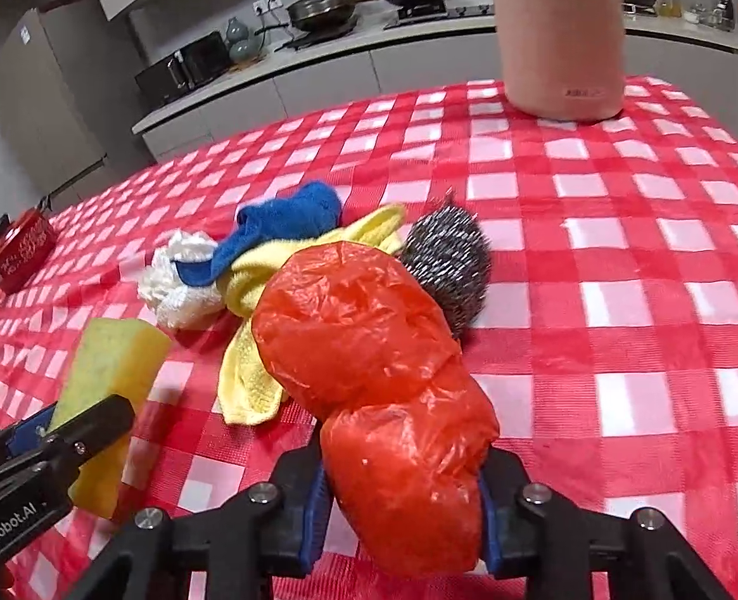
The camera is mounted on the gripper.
farther object (the spot at (604, 597) | the spot at (498, 339)) - the spot at (498, 339)
3D dist the spot at (216, 47) to the orange bag at pixel (385, 387) - 2291 millimetres
